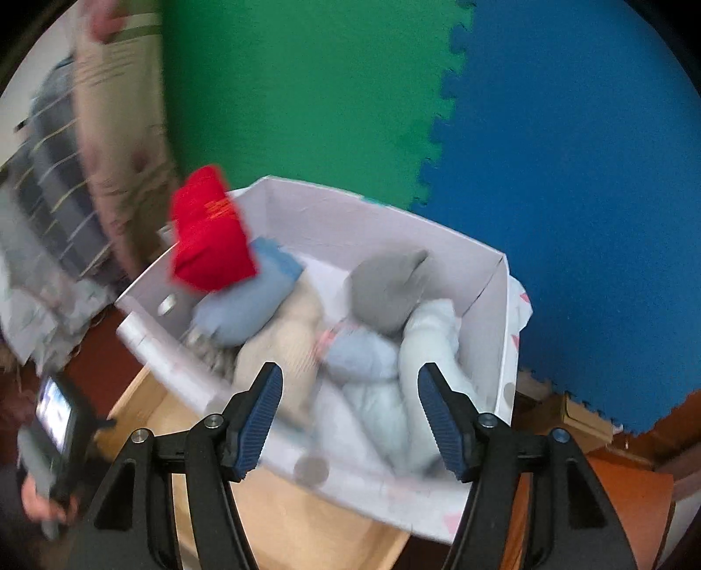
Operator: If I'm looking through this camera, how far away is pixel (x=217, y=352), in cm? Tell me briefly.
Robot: In this image, the depth of pixel (x=217, y=352) is roughly 22.8 cm.
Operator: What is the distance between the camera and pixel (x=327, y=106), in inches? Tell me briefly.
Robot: Pixel (x=327, y=106) lies at roughly 16.2 in from the camera.
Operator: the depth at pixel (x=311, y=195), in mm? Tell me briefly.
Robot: Pixel (x=311, y=195) has a depth from the camera of 308 mm.
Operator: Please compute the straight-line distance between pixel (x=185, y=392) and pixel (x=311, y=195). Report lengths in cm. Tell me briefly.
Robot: Measured point to point, pixel (x=185, y=392) and pixel (x=311, y=195) are 25.2 cm apart.
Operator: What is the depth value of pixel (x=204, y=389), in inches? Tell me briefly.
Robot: The estimated depth of pixel (x=204, y=389) from the camera is 7.0 in.
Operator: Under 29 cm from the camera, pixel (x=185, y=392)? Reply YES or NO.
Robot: YES
